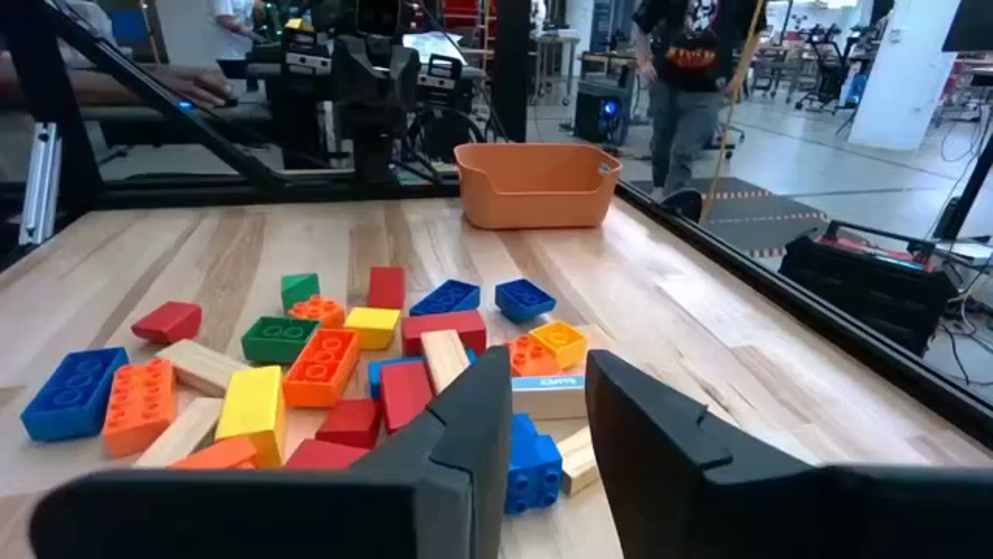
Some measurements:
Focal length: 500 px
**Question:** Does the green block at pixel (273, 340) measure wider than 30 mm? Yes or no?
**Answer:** Yes.

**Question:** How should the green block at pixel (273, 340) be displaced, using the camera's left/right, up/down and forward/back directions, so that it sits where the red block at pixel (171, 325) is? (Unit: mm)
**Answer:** Left: 85 mm, up: 10 mm, forward: 16 mm.

